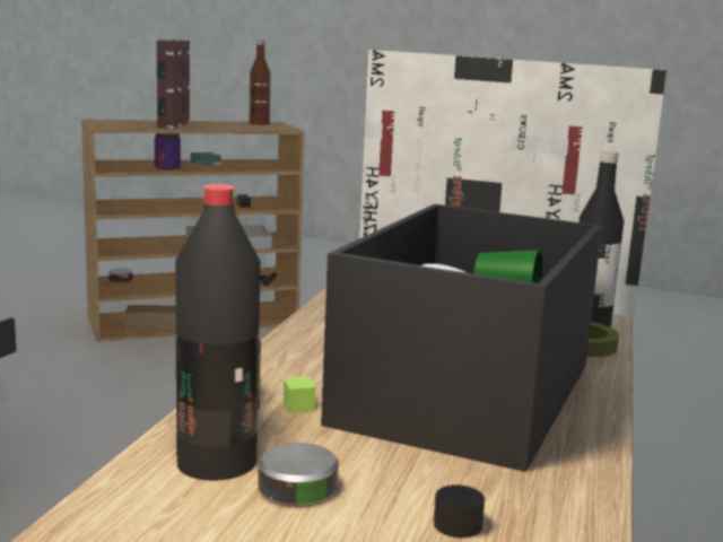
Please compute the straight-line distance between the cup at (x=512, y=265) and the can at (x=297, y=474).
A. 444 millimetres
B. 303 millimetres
A.

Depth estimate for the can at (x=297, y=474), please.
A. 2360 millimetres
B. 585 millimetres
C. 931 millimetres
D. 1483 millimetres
C.

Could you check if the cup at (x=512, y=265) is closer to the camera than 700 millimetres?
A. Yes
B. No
B.

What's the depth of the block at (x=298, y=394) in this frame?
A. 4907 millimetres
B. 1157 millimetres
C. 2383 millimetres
B.

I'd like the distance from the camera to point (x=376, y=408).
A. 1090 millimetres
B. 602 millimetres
A.

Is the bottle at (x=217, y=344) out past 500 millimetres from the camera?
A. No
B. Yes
B.

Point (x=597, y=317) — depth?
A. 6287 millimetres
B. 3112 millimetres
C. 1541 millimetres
C.

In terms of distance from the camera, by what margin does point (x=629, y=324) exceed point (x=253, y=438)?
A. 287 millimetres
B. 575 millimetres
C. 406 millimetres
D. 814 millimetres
B.

